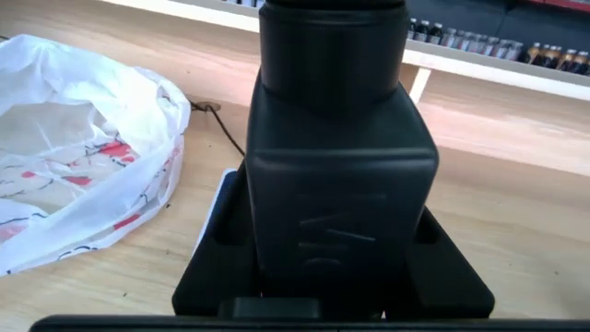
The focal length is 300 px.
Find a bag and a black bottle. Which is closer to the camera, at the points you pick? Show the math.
Bag: pixel (95, 113), depth ≈ 44.4 cm
Black bottle: pixel (343, 155), depth ≈ 5.6 cm
Compare the depths: 5.6 < 44.4
Answer: black bottle
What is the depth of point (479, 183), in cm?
49.9
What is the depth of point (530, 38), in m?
1.83
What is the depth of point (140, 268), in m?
0.27
